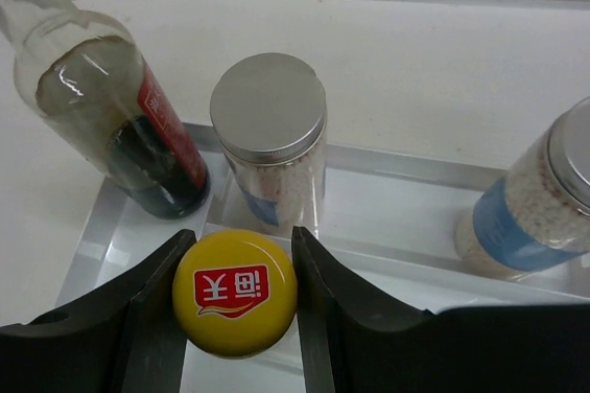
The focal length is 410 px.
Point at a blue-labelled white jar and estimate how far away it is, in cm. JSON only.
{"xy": [538, 203], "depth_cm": 19.4}
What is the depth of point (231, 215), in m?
0.34
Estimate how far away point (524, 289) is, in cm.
27.0
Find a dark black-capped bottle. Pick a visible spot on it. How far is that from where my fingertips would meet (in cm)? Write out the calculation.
Where the fingertips would meet: at (243, 238), depth ≈ 14.9 cm
Dark black-capped bottle: at (111, 108), depth ≈ 20.7 cm
Ahead = object depth - fingertip depth = 20.7 - 14.9 = 5.8 cm
Right of the fingertips ≈ -6.9 cm
Down from the fingertips ≈ -5.8 cm
Straight-line distance = √(ahead² + right² + down²) = √(5.8² + (-6.9)² + (-5.8)²) = 10.7 cm
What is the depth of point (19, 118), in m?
0.42
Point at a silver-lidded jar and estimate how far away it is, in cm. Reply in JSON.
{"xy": [267, 138], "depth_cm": 19.3}
